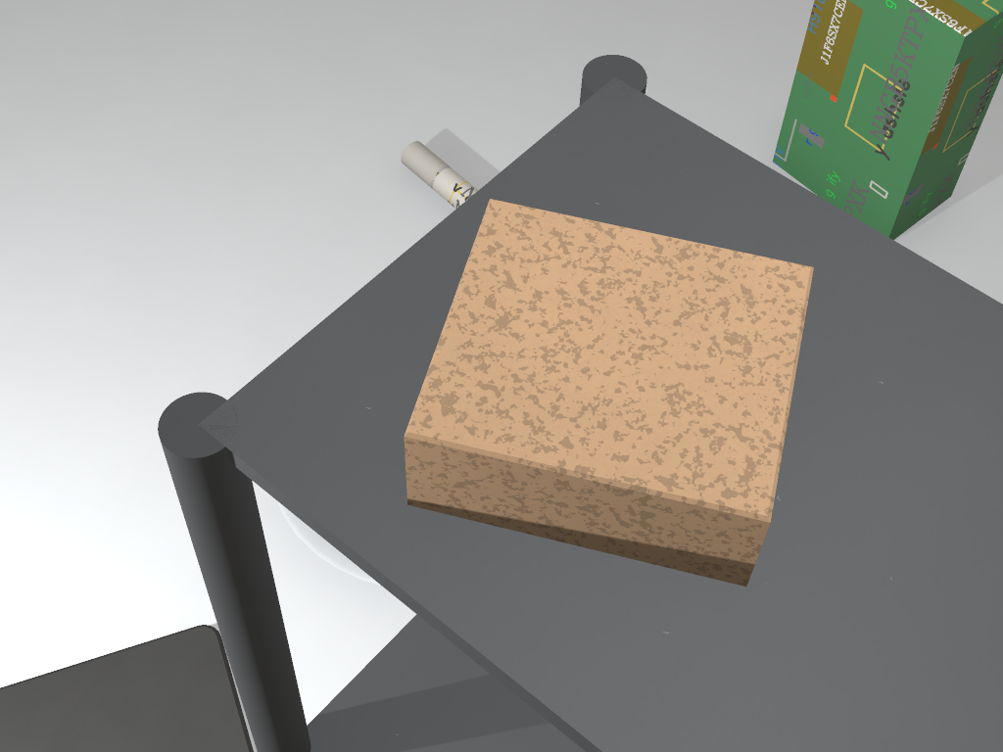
As for the battery at [437, 174] and the box at [611, 391], the farther away is the battery.
Comparing point [558, 202] with point [453, 529], the object at greater depth is point [558, 202].
Between point [810, 398] and point [947, 223], the one that comes first in depth is point [810, 398].
Between the box at [611, 391] and point [72, 733], the distance is 486 millimetres.
Point [824, 487] and the battery at [437, 174] sit about 617 millimetres from each other.
Of point [824, 487] and point [72, 733], the one farther from the camera is point [72, 733].
Relative to the camera, point [99, 602] sits at a depth of 738 millimetres.
